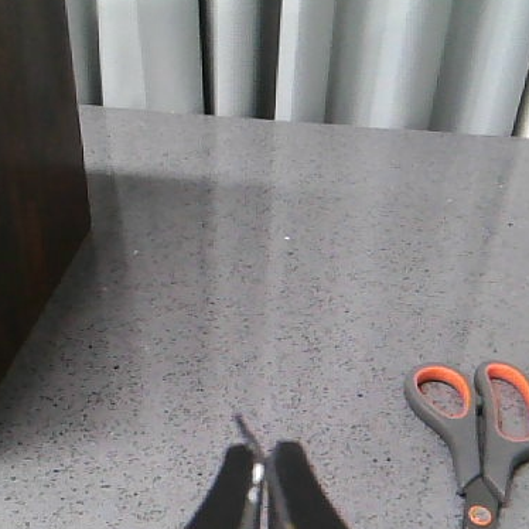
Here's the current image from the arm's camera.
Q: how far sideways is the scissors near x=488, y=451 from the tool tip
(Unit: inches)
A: Something like 5in to the right.
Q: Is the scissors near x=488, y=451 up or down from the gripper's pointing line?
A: Move the gripper down.
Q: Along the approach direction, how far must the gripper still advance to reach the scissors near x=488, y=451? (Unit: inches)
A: Roughly 8in ahead of the tips.
